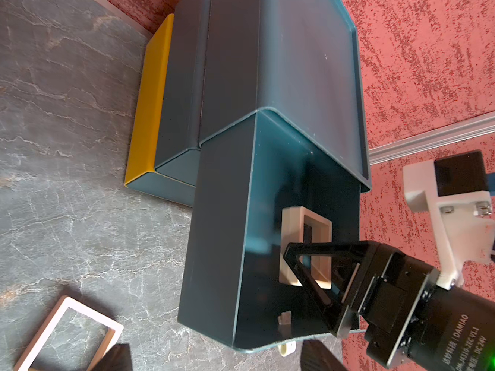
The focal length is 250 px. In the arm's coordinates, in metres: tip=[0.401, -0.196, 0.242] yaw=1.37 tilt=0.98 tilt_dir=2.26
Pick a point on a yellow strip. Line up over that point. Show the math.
Yellow strip: at (146, 127)
Going straight down, the gripper lands at: (69, 306)
Error right in the image ≈ 0.048 m
Error up in the image ≈ 0.183 m
Image right, in the arm's axes = (cos(yaw), sin(yaw)) = (cos(1.37), sin(1.37)) = (0.199, 0.980)
Image up, in the arm's axes = (-sin(yaw), cos(yaw)) = (-0.980, 0.199)
Move = error right × image right + error up × image up = 0.048 × (0.199, 0.980) + 0.183 × (-0.980, 0.199) = (-0.170, 0.083) m
New position = tip + move = (0.401, -0.196) + (-0.170, 0.083) = (0.231, -0.113) m
Length of the move = √((-0.170)² + 0.083²) = 0.189 m
Lined up before moving (within 0.02 m)? 0.189 ≥ 0.02, so no
